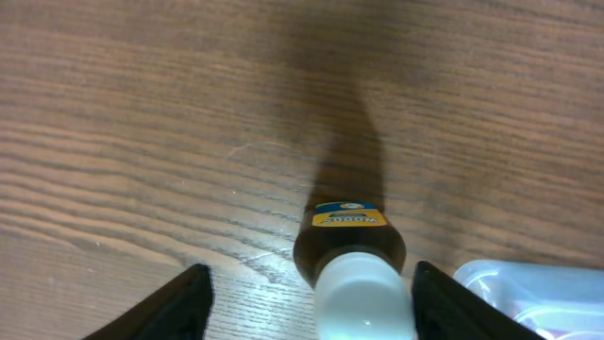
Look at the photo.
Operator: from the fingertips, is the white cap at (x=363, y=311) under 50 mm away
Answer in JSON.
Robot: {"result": true}
